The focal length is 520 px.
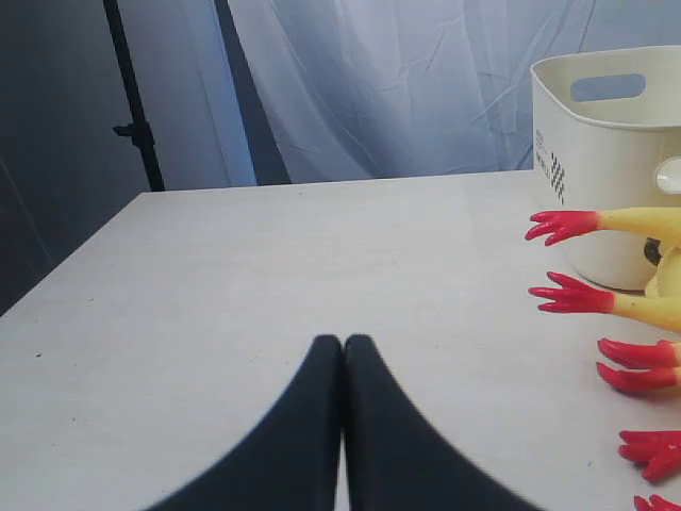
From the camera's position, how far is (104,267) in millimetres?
560

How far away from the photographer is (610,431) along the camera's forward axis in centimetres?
31.5

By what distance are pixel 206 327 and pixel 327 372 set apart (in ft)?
1.226

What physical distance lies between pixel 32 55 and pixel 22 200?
30.7 centimetres

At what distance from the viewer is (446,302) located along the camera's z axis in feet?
1.438

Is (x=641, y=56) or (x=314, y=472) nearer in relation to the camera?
(x=314, y=472)

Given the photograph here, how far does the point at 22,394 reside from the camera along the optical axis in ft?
1.326

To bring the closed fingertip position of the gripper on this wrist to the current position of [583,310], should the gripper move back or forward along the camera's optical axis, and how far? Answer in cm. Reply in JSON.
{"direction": "forward", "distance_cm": 21.0}

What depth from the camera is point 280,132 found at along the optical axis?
912 millimetres

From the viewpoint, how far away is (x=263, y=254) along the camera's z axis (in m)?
0.542

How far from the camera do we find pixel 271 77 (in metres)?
0.862

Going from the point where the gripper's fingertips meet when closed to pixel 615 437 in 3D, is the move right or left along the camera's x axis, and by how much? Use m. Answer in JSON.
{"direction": "right", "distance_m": 0.161}

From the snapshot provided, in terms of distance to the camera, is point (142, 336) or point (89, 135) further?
point (89, 135)

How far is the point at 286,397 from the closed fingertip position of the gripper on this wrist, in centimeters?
3.4

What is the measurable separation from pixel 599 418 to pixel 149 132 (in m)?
0.776

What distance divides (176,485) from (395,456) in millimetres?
297

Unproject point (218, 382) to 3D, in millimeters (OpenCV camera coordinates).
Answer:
(-89, 112, 389)

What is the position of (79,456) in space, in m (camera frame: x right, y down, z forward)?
(-0.170, 0.147, 0.347)

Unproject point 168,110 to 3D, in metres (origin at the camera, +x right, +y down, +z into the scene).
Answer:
(-0.290, -0.207, 0.898)

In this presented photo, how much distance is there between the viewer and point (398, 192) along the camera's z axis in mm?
632

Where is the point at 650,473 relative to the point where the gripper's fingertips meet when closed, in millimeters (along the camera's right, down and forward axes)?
(165, 97, 162)

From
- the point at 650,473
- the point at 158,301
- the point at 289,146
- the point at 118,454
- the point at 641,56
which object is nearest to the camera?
the point at 650,473

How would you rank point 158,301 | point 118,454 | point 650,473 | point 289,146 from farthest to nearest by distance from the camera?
point 289,146
point 158,301
point 118,454
point 650,473

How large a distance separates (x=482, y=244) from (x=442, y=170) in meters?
0.336

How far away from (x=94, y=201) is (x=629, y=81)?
933 mm

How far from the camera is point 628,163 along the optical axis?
368 millimetres
